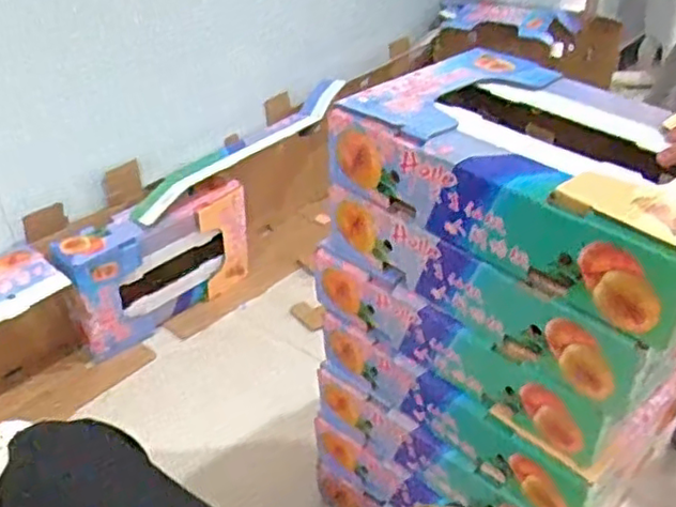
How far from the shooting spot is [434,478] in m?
0.892

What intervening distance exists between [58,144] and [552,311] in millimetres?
1056

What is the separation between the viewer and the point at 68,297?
1328 millimetres

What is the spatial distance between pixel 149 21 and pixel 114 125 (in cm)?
22.5

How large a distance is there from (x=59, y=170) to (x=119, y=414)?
0.485 m

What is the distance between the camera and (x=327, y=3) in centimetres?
172.6

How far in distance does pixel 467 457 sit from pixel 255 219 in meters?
1.042

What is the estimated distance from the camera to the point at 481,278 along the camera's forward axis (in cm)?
69.0

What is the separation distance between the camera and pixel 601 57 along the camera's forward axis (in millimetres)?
1767

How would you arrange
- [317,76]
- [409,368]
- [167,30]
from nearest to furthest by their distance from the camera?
[409,368]
[167,30]
[317,76]

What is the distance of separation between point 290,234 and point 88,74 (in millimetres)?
594

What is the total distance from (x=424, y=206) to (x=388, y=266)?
0.120 meters

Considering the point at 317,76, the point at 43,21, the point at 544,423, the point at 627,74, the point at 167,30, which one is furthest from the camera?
the point at 627,74

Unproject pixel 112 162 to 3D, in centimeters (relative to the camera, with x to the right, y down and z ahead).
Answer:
(-46.8, -18.9, 146.0)

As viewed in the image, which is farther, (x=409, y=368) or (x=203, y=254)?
(x=203, y=254)

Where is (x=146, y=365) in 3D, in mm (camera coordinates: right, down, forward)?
(-385, 225, 1394)

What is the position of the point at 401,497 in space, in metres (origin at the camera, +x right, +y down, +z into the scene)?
(0.090, 0.345, 0.970)

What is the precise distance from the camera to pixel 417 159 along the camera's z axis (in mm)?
678

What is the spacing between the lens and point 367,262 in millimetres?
827

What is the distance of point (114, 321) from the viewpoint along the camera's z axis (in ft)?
4.532

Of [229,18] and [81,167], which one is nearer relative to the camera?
[81,167]

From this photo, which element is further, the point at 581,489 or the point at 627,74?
the point at 627,74

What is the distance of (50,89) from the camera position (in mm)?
1323
